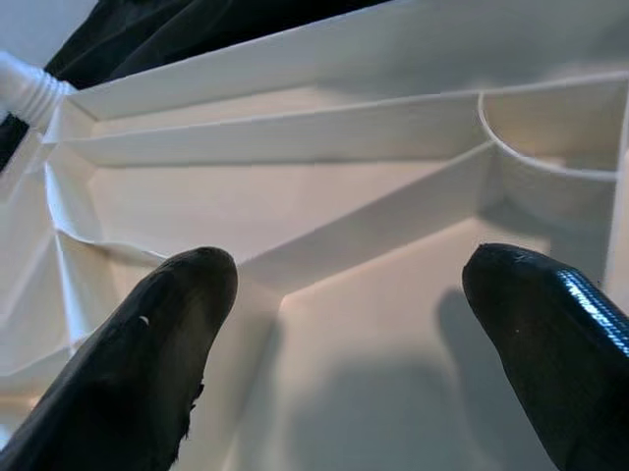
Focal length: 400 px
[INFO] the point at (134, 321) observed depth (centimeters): 6.4
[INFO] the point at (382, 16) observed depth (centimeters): 14.9
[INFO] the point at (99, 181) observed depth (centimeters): 27.9
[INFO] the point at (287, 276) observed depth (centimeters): 15.1
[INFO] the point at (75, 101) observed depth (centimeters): 32.7
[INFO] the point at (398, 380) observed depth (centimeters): 11.9
